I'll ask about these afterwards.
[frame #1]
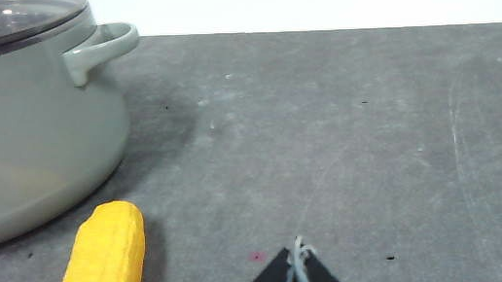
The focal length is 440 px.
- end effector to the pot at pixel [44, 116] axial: 6.9 in.
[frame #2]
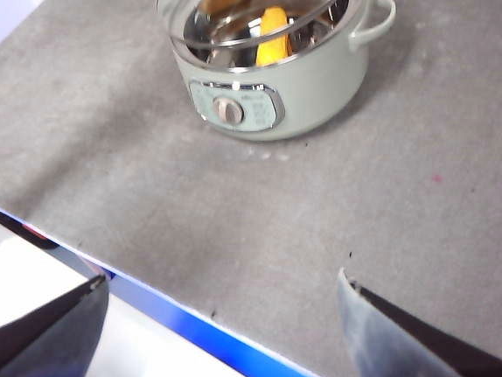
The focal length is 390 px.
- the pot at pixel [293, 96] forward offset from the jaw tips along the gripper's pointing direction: 14.0 in.
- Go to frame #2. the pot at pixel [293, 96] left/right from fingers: Right by 2.8 in.
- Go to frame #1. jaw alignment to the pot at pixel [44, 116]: Left by 6.5 in; up by 0.1 in.
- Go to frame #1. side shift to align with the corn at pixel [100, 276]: Left by 4.2 in.
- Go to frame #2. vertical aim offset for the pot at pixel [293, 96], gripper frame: Up by 1.1 in.
